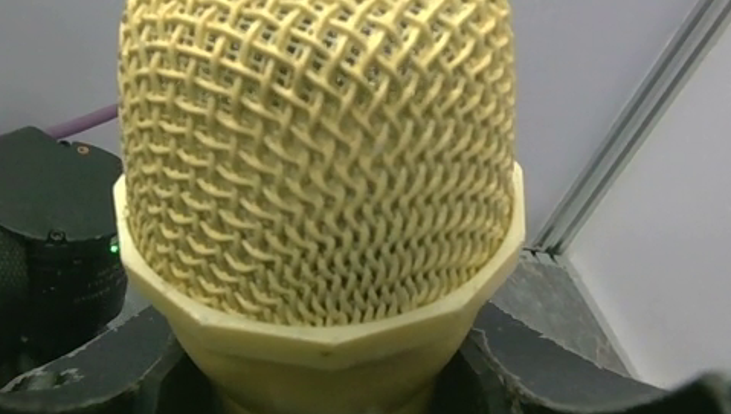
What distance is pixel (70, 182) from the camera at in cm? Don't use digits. Twenty-two centimetres
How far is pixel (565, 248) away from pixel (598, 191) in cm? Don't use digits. Ten centimetres
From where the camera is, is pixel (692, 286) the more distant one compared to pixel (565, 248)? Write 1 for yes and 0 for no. 0
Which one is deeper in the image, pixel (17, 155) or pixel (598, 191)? Pixel (598, 191)
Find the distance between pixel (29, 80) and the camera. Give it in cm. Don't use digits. Sixty-four centimetres
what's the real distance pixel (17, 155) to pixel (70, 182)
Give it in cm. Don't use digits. Two centimetres
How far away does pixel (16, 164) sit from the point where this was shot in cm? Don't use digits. Twenty-two centimetres
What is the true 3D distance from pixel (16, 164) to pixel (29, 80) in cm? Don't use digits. Forty-nine centimetres
